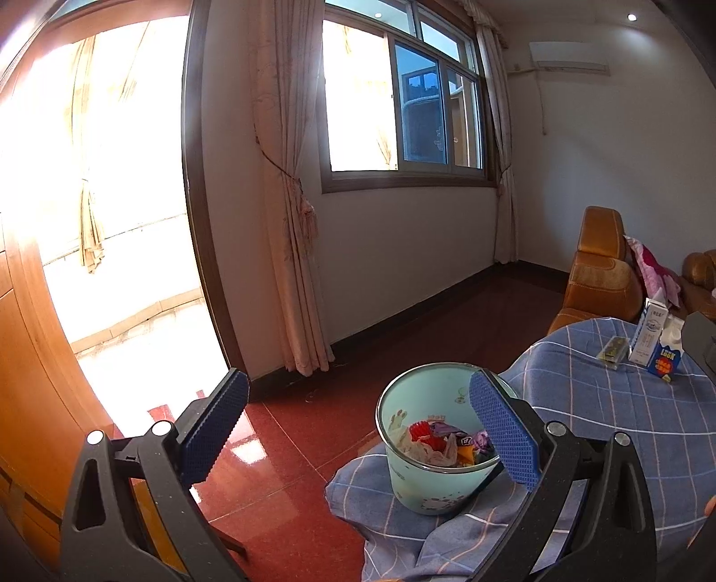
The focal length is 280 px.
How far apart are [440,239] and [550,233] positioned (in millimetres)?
1400

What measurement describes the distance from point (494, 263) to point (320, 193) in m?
2.042

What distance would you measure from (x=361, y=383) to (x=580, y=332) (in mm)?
1028

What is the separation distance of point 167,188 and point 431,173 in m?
2.086

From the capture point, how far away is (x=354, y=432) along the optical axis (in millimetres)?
1020

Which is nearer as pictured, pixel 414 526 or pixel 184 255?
pixel 414 526

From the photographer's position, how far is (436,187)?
1.653m

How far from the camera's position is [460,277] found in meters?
2.138

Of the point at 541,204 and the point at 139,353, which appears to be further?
the point at 541,204

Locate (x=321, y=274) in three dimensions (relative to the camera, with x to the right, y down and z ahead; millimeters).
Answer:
(-168, -90, 1268)

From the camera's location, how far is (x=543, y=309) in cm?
186.2

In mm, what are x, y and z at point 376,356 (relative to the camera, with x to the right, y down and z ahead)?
(101, 342, 1504)

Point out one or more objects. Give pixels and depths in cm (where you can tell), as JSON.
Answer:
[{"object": "curtain", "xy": [291, 215], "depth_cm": 96.1}, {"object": "red floor", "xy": [313, 430], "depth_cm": 103.2}, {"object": "blue checked cloth", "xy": [603, 430]}]

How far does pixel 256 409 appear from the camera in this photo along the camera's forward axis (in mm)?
1133

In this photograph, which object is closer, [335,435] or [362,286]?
[335,435]

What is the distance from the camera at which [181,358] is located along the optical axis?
148.3 cm

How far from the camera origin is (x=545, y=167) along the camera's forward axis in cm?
200.6

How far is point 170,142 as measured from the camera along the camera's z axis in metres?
1.565
